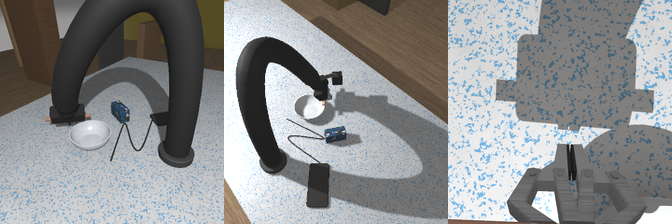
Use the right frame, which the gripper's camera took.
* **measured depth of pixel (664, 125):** 11.4 centimetres
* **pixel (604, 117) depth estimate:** 11.6 centimetres
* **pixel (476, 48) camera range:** 12.3 centimetres
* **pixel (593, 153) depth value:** 11.5 centimetres
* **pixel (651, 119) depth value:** 11.5 centimetres
